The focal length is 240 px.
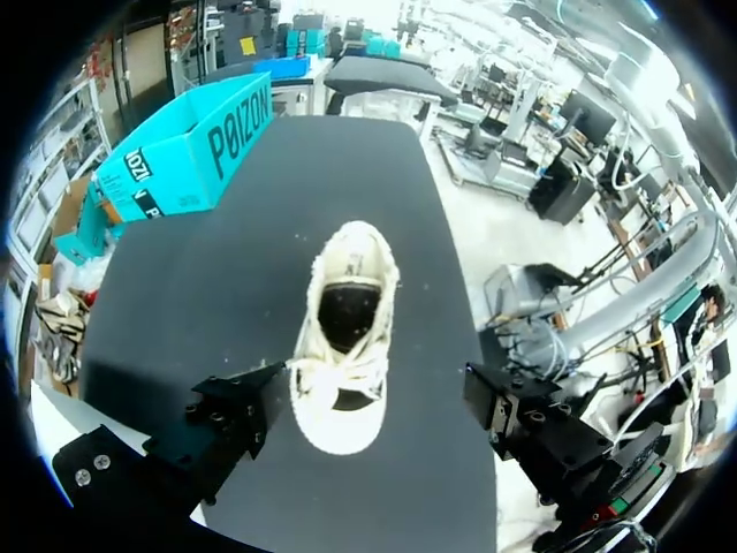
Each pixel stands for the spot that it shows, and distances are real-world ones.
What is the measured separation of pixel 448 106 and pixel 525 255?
1.136 metres

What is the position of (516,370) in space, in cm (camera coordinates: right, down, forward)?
(64.1, 39.6, 91.3)

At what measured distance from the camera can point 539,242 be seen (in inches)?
64.70

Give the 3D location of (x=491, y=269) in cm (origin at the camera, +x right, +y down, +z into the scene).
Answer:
(71.2, -8.3, 136.6)

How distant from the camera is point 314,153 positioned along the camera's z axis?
457mm

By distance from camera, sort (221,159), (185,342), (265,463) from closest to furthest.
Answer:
(265,463) < (185,342) < (221,159)

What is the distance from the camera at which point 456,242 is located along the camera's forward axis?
142.4 centimetres

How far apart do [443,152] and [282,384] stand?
2.281 metres

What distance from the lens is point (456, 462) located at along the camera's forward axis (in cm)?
22.1

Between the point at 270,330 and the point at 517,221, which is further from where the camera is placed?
the point at 517,221

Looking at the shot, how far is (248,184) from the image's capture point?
381mm

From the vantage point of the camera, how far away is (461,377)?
0.279 metres

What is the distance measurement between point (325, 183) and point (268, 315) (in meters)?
0.260

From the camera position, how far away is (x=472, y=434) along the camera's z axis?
0.242m

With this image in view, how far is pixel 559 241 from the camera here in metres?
1.739

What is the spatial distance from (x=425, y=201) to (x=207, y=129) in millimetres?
415

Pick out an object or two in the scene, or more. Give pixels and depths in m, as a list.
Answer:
- shoe [347, 334]: 0.217 m

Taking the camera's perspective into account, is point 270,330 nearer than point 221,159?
Yes
